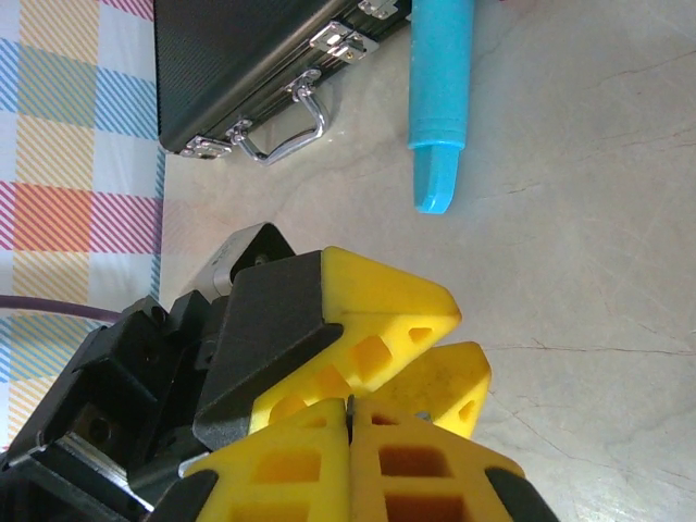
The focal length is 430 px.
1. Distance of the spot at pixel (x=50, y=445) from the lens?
approx. 98 mm
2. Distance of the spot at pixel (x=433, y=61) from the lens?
approx. 222 mm
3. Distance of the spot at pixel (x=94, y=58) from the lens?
approx. 593 mm
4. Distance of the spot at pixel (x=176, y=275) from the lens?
approx. 559 mm
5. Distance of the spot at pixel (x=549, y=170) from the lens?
approx. 208 mm
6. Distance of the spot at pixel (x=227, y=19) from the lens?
approx. 322 mm
